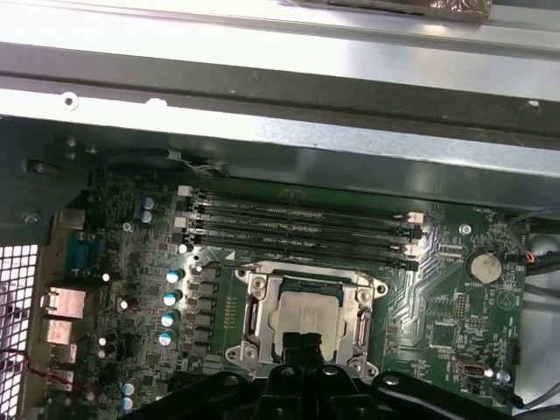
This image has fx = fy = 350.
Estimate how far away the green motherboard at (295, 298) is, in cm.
23.4
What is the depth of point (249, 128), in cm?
8.8
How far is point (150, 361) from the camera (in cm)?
23.3
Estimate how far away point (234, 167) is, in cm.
22.2
